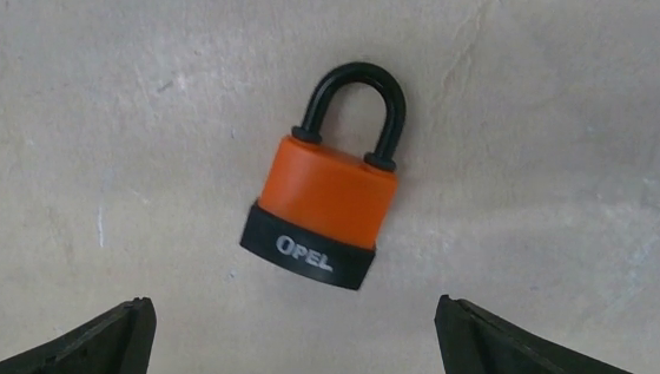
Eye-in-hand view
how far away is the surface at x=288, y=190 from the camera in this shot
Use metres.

around 0.169 m

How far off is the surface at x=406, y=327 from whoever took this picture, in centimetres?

around 20.4 cm

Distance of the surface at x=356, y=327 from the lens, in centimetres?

around 20.6 cm

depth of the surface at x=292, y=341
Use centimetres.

around 21.2 cm

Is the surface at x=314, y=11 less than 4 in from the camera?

nope

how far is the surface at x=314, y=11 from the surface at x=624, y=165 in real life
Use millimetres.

around 116 mm

